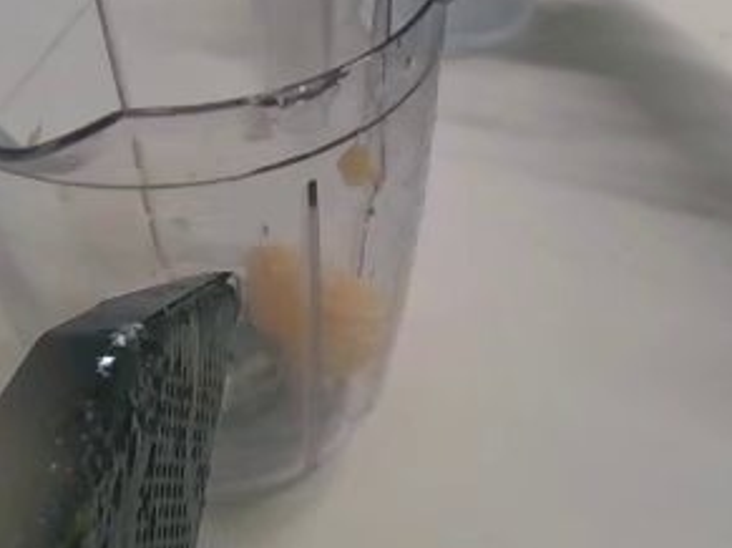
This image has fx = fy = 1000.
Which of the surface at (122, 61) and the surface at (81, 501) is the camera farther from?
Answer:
the surface at (122, 61)
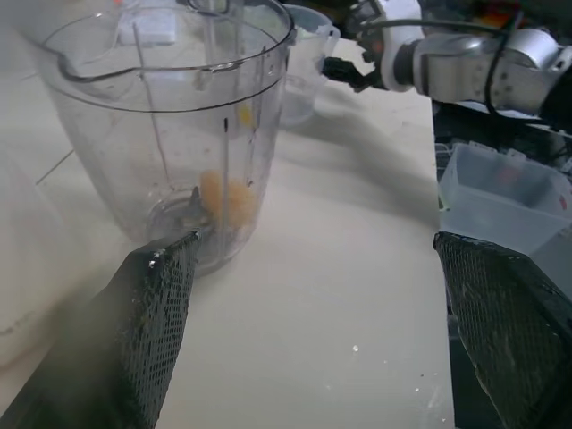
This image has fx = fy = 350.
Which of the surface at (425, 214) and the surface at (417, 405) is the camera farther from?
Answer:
the surface at (425, 214)
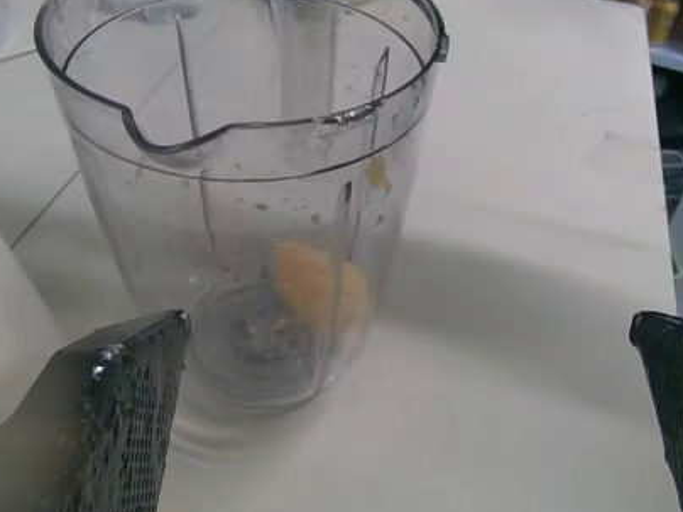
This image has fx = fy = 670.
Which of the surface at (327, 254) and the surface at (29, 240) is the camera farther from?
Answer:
the surface at (29, 240)
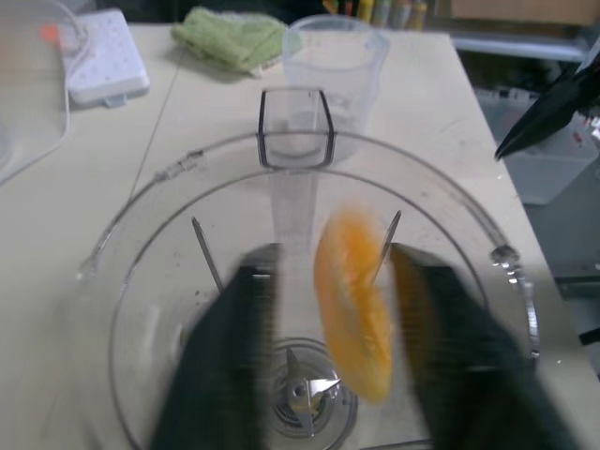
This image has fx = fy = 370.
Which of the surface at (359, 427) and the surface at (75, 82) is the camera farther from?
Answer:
the surface at (75, 82)
